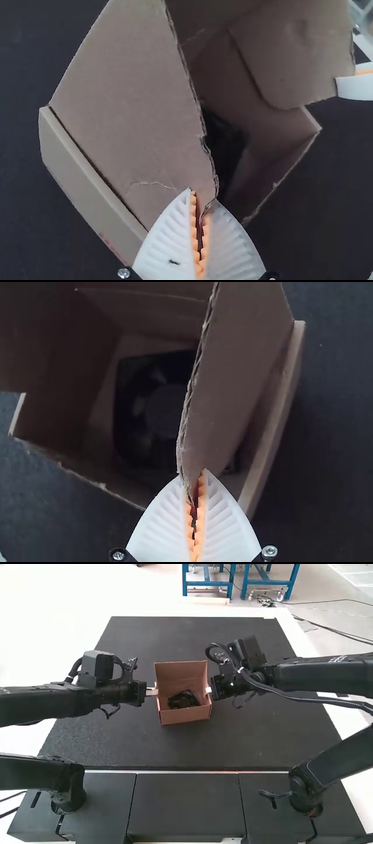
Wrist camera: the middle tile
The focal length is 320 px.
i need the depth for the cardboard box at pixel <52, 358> 22.5 cm
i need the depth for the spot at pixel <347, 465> 22.8 cm
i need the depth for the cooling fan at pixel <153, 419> 27.0 cm
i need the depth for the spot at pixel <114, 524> 25.5 cm
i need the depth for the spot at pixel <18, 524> 27.6 cm
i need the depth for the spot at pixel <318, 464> 23.4 cm
